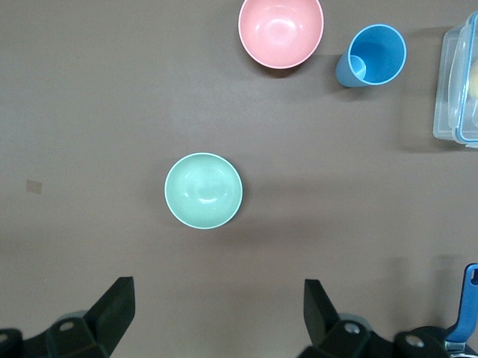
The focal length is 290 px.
Input: Left or right: which way must the jaws travel to line up with the blue bowl at (203, 186)?
Output: left
Input: How far forward is the blue bowl at (203, 186), measured from the fingertips along where the gripper points (inches)?
Output: About 15 in.
